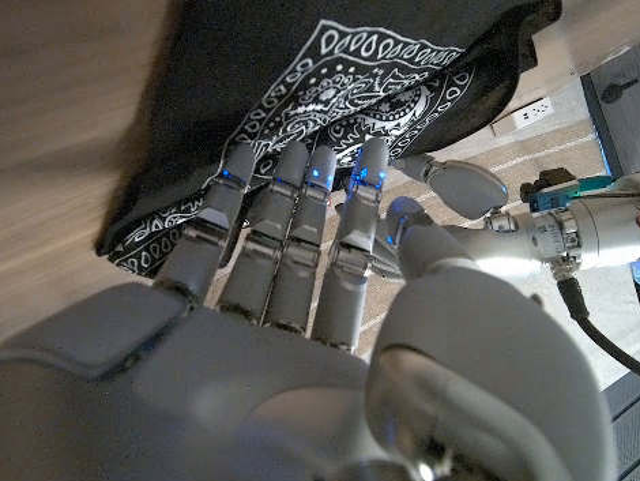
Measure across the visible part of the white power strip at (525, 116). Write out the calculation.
Physical span ≈ 16.6 cm
Endpoints: (493, 131), (550, 105)
Span in pixels = √((550 - 493)² + (131 - 105)²) = 63 px
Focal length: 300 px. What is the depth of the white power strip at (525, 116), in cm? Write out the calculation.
Depth = focal length × physical span / span in pixels = 300 × 16.6 / 63 = 79.0 cm
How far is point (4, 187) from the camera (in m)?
0.11
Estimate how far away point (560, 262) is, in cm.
24.8
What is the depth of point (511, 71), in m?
0.20
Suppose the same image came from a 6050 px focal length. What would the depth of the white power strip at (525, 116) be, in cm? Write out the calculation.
Depth = focal length × physical span / span in pixels = 6050 × 16.6 / 63 = 1594.1 cm
